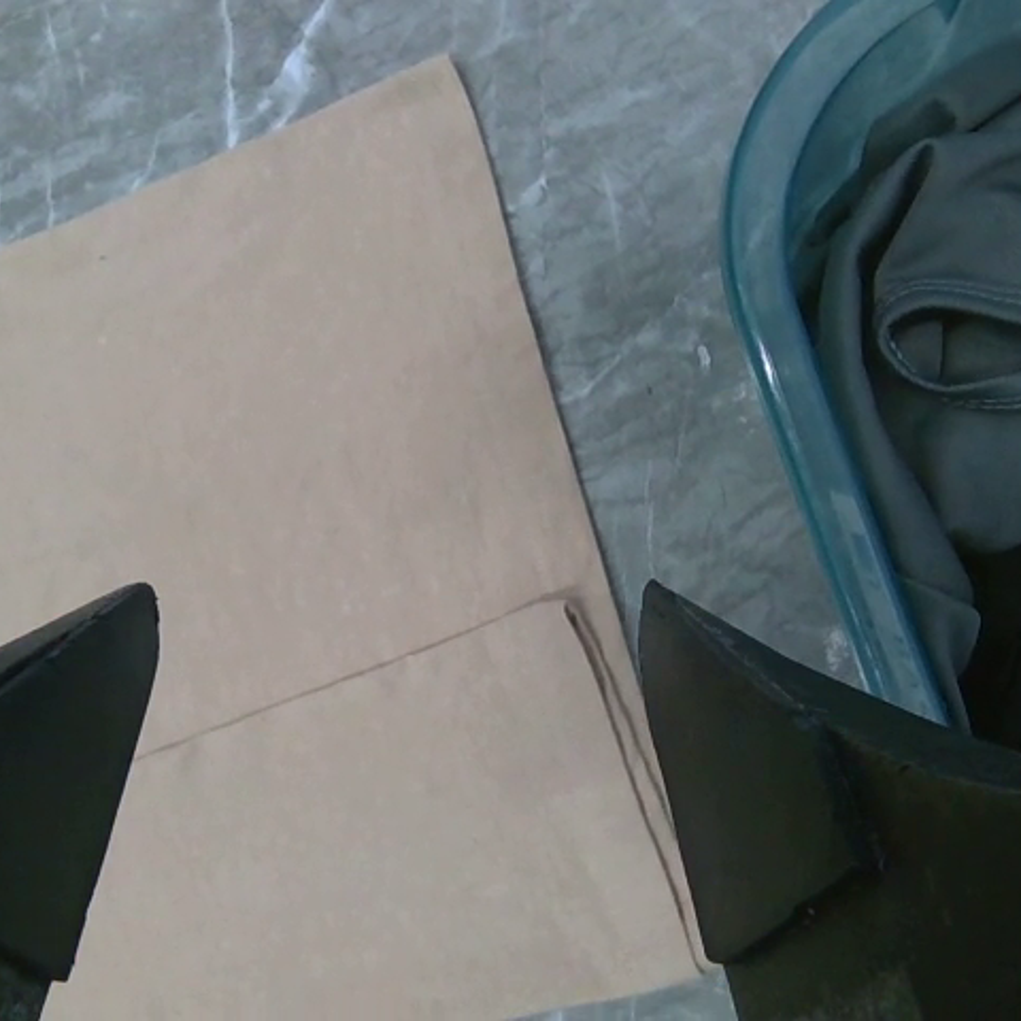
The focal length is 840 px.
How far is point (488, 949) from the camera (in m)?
0.293
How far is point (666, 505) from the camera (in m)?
0.286
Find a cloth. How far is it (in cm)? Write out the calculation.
Pixel: (947, 317)
Edge pixels: (947, 77), (947, 698)
Apparent size = 698 - 77 = 621 px
Real size ≈ 16.6 cm
Depth = focal length * real size / apparent size = 840 * 16.6 / 621 = 22.5 cm
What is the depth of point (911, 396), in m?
0.220
